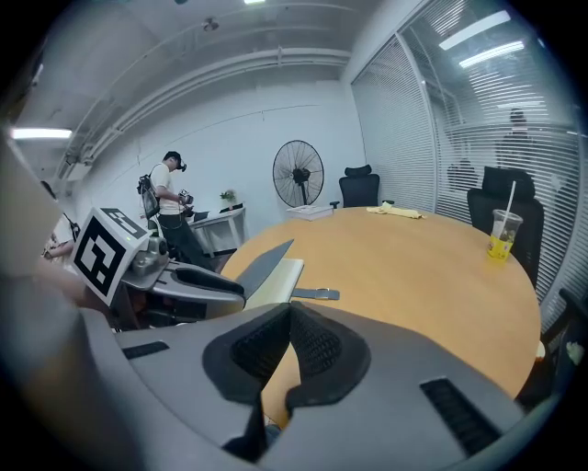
Input: the depth at pixel (401,255)? Measure in centimeters. Tell me briefly.
Output: Looks like 30 centimetres.
Input: Could you check which is nearer to the camera, pixel (406,157) or pixel (235,191)? Tell me briefly.
Output: That would be pixel (406,157).
Input: how far between pixel (290,106) and pixel (401,255)
Measure in centimeters. Tell me briefly.
Output: Roughly 239 centimetres.
Input: What distance separates pixel (275,152) from pixel (406,157)? Measure in centimeters. Tell me briefly.
Output: Approximately 166 centimetres.
Input: Range to pixel (290,106)? Measure in centimeters. Tell me briefly.
Output: Approximately 165 centimetres.
Input: Estimate depth: pixel (275,152). Measure in centimeters. Tell me briefly.
Output: Its depth is about 186 centimetres.
